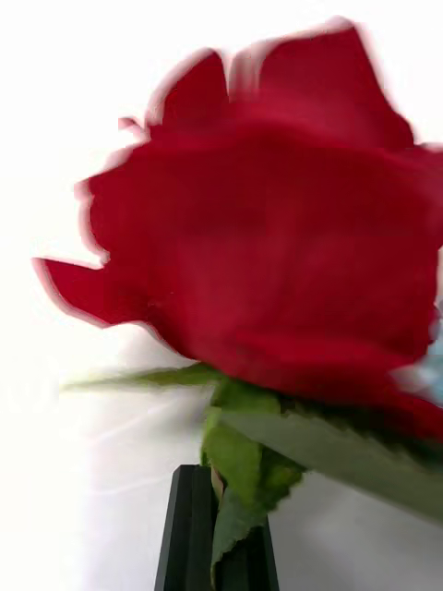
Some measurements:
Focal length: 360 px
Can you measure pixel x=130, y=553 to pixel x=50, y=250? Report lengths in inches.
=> 3.8 inches.
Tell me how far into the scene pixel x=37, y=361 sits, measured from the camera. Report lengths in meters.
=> 0.115 meters.
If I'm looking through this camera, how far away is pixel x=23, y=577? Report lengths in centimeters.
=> 10.1 centimeters.
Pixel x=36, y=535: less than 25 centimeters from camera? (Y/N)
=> Y.
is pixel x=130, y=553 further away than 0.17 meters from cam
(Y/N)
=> N.
